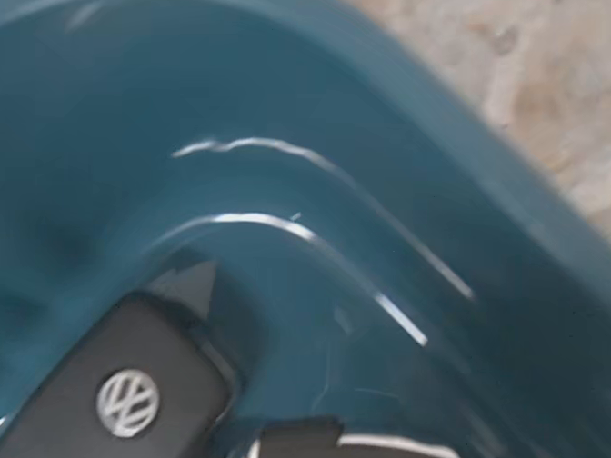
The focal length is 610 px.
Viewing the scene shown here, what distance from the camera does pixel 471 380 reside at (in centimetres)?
13.6

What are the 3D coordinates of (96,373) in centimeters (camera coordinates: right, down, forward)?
(-4.4, 2.9, 12.8)

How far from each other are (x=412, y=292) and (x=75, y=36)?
81mm

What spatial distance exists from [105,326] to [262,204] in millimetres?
42

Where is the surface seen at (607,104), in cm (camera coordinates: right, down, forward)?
(7.0, -2.5, 14.6)

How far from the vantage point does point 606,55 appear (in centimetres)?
14.9

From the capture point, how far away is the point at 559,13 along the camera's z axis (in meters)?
0.152

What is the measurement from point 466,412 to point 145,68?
0.092 meters

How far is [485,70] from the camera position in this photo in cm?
15.2

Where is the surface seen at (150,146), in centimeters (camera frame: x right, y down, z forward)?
(-3.1, -1.4, 12.9)

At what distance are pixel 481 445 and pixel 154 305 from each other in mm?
79

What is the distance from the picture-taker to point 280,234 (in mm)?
143

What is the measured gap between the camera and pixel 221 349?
137 mm

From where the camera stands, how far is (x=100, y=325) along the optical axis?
131 millimetres

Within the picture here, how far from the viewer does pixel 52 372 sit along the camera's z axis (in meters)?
0.131

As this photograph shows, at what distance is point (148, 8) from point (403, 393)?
8.7 cm

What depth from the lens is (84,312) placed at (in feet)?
0.468
